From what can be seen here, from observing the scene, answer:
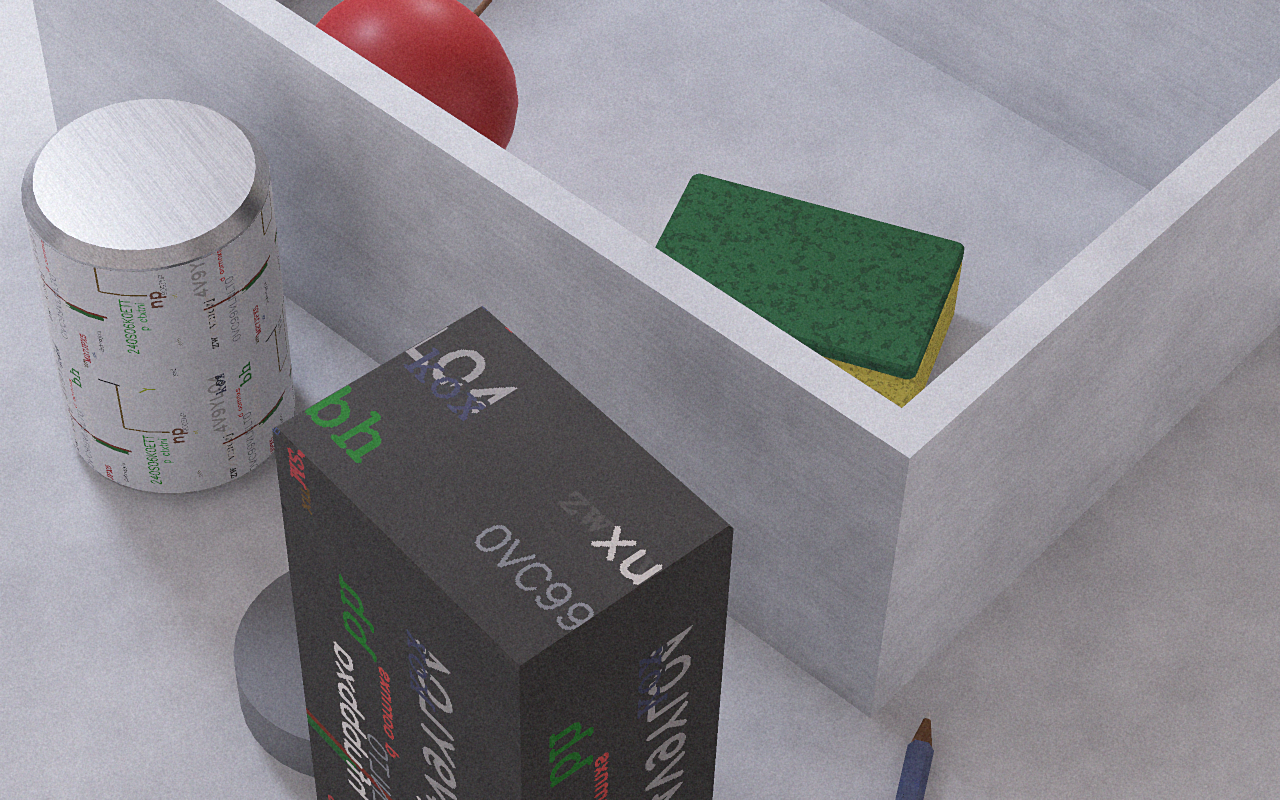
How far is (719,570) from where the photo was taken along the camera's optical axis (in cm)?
62.0

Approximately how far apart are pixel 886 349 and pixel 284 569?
20.4 cm

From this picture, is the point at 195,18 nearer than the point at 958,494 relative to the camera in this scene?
No

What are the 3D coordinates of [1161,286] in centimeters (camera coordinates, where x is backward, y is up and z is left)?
(-79.2, 3.4, -15.6)

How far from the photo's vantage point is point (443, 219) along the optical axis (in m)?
0.81

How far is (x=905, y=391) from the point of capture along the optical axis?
0.85 metres

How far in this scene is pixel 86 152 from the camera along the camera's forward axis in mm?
794

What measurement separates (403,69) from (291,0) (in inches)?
7.09

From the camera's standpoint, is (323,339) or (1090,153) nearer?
(323,339)

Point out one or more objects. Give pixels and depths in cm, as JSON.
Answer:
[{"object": "can", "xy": [162, 293], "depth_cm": 77.6}]

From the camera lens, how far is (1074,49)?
36.86 inches

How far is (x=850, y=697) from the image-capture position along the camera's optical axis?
79.7 centimetres

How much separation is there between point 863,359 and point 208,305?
210mm

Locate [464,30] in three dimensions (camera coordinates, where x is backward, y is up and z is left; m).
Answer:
(-0.852, 0.119, 0.057)

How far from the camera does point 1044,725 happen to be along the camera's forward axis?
0.80 m

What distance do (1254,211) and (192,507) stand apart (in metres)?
0.35

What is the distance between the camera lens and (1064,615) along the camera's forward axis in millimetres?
824

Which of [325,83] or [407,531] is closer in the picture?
[407,531]
